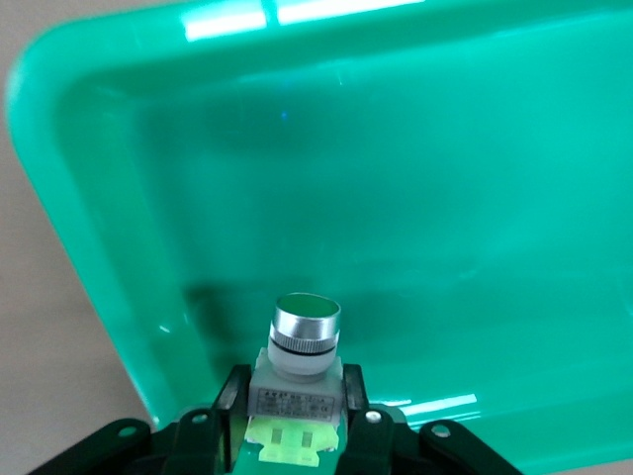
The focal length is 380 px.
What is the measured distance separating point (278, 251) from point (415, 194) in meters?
0.07

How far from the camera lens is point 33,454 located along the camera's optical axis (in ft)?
0.75

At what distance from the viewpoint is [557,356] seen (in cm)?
22.7

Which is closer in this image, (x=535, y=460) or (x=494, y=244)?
(x=494, y=244)

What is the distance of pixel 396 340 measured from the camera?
0.21 meters

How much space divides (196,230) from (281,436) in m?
0.09

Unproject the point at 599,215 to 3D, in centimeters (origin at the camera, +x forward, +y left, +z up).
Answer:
(19.0, -14.0, 1.3)

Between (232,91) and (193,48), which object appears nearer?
(193,48)

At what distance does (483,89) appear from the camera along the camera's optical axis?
16.0 cm

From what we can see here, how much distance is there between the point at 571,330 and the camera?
0.720 ft

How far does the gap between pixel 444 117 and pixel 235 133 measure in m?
0.09

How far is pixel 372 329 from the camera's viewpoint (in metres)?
0.21

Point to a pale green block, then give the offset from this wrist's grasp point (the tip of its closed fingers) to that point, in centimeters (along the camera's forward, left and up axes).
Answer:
(306, 331), offset (-2.5, -0.5, 3.0)

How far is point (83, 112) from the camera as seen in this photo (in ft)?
0.44

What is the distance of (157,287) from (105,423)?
114mm

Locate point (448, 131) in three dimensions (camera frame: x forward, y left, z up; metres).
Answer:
(0.166, -0.056, 0.048)

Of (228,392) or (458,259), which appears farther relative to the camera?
(458,259)

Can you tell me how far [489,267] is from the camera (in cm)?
19.7
